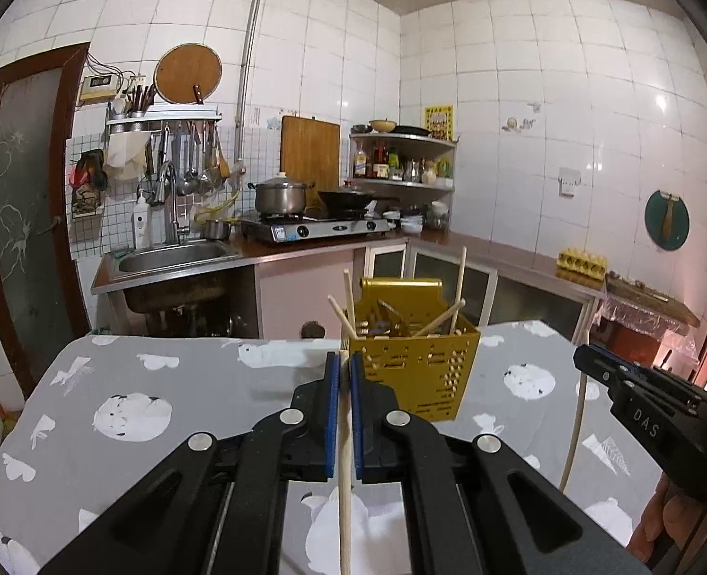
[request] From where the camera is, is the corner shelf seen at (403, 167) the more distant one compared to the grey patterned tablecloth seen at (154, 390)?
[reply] yes
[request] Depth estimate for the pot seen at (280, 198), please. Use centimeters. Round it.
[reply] 123
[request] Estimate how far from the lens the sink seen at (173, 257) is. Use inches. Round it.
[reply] 38
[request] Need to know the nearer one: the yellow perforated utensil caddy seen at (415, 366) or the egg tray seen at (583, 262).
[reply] yellow perforated utensil caddy
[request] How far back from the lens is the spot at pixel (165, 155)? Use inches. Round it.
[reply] 42
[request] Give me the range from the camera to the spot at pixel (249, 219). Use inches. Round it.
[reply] 53
